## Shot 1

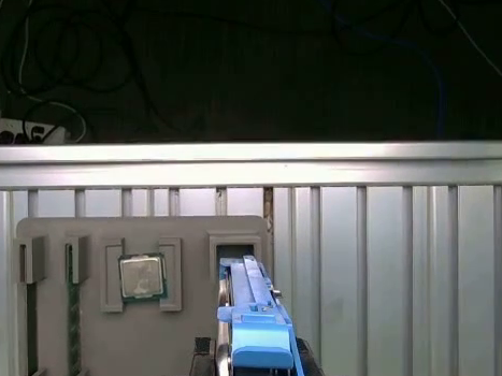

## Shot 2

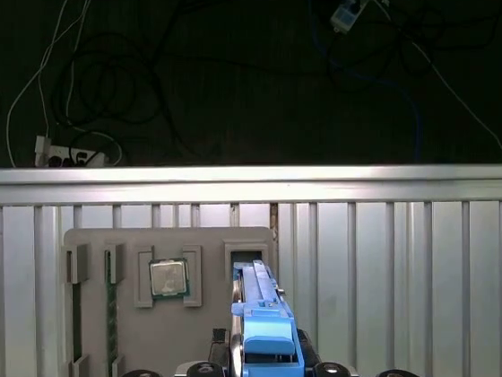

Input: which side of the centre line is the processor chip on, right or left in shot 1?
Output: left
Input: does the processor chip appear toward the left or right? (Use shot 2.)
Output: left
